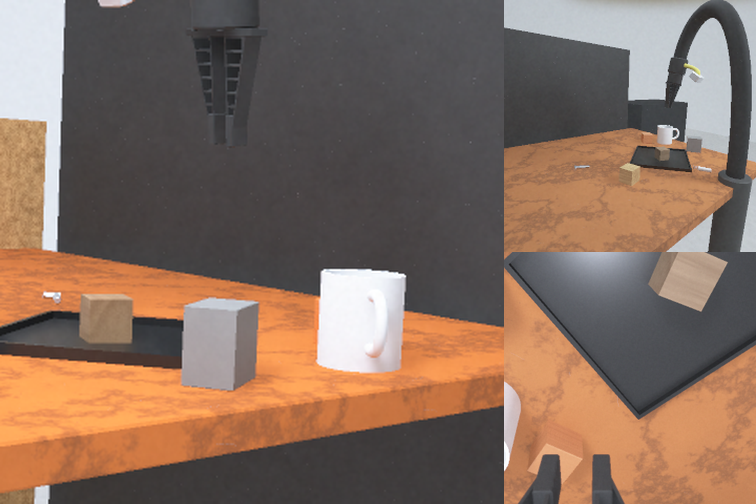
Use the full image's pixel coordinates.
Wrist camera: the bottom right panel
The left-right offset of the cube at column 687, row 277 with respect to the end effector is 7.9 cm to the right.
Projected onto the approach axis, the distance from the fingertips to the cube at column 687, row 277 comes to 13.8 cm.
